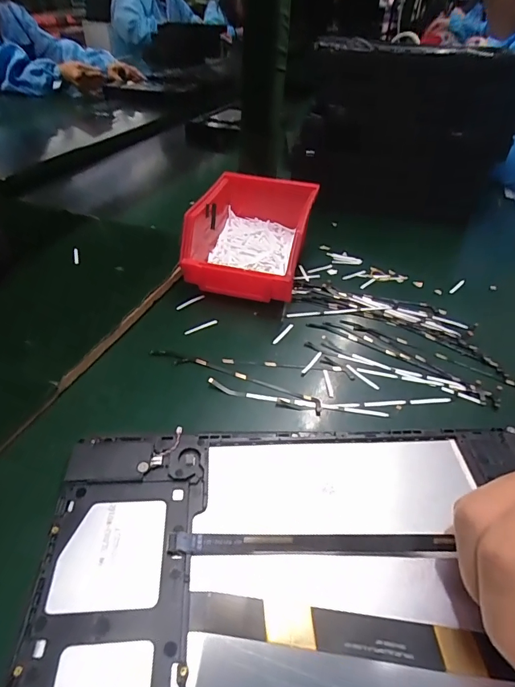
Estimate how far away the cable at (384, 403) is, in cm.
29.7
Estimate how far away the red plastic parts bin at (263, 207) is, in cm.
40.8
